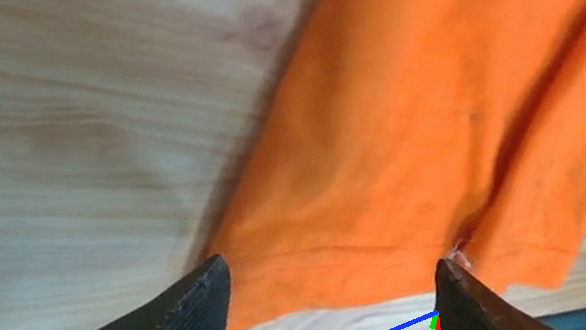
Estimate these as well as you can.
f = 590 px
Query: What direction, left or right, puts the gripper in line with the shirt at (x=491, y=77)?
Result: right
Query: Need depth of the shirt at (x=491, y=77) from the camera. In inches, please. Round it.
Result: 7
